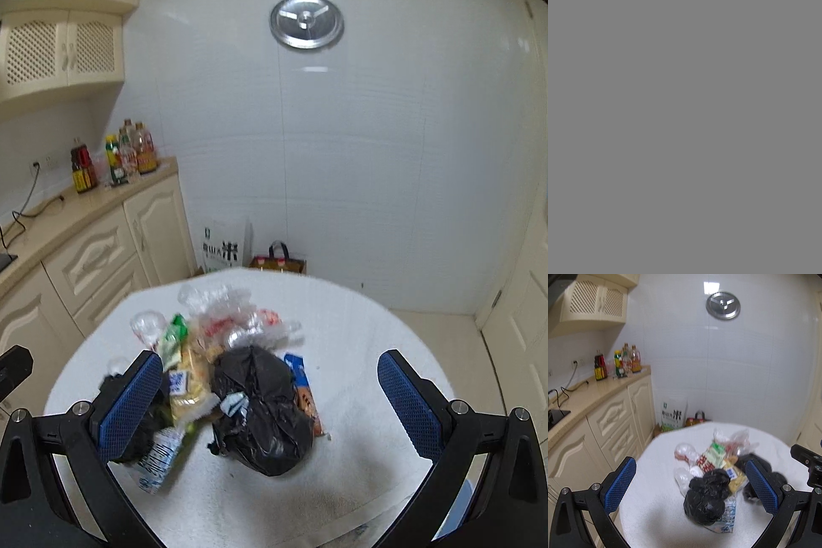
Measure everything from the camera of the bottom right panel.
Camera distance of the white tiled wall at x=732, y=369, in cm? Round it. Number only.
91
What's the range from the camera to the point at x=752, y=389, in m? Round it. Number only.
0.91
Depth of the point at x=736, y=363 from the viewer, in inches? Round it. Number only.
35
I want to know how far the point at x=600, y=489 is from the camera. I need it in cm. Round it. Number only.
6
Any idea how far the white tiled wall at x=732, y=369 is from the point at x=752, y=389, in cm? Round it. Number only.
22
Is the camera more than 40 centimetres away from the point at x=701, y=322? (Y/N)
Y
